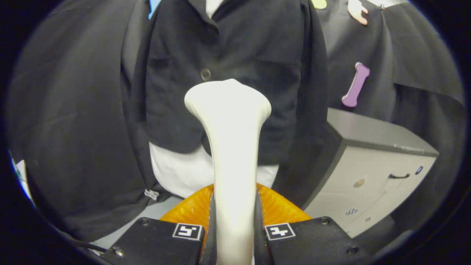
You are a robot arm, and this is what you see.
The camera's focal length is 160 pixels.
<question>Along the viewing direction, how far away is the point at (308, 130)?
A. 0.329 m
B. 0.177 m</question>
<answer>A.</answer>
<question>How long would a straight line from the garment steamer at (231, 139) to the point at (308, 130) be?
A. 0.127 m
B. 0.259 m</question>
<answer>B.</answer>
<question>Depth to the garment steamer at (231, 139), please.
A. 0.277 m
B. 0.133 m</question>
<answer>B.</answer>
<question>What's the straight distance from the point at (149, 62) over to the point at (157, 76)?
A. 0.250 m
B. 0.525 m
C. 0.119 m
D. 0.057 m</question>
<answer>D.</answer>
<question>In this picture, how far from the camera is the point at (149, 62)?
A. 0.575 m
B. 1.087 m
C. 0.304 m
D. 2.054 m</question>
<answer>C.</answer>
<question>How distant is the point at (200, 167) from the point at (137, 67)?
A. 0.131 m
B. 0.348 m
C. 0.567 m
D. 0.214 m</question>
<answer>B.</answer>
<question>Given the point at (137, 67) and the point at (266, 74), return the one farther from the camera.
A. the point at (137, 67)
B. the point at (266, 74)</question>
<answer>A.</answer>
